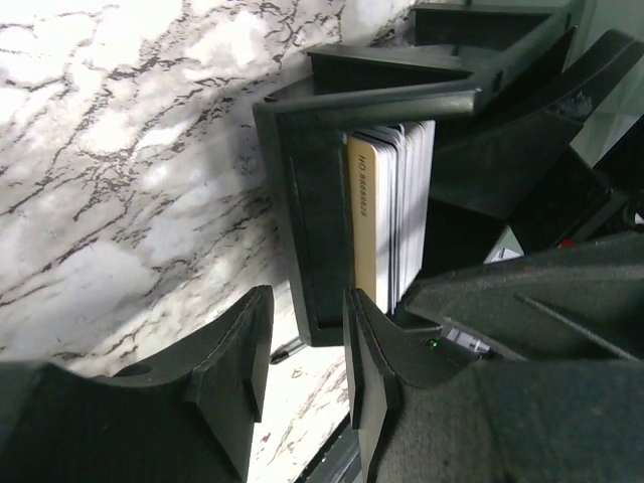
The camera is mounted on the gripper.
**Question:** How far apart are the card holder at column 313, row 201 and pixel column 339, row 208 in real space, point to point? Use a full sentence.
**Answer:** The 3D distance between the card holder at column 313, row 201 and pixel column 339, row 208 comes to 1.0 cm.

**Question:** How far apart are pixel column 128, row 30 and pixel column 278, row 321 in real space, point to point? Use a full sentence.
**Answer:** The 3D distance between pixel column 128, row 30 and pixel column 278, row 321 comes to 15.1 cm.

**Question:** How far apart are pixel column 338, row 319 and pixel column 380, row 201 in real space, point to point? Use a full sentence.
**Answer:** The 3D distance between pixel column 338, row 319 and pixel column 380, row 201 comes to 6.5 cm.

